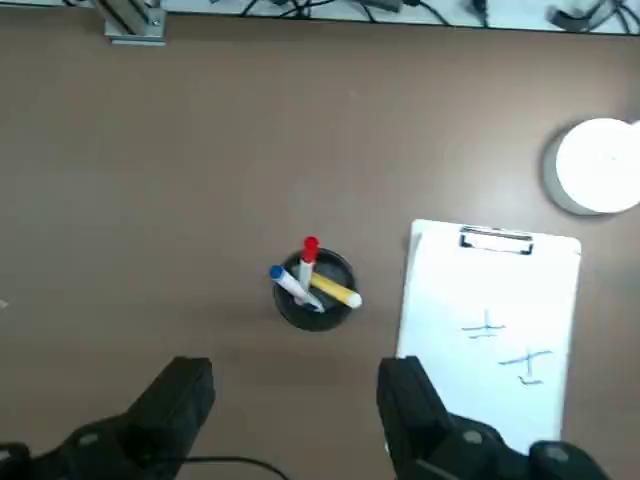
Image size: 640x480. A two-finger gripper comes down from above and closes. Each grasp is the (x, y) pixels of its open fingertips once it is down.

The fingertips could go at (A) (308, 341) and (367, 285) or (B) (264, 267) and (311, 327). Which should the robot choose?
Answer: A

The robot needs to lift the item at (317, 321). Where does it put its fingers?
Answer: [[285, 259], [289, 335]]

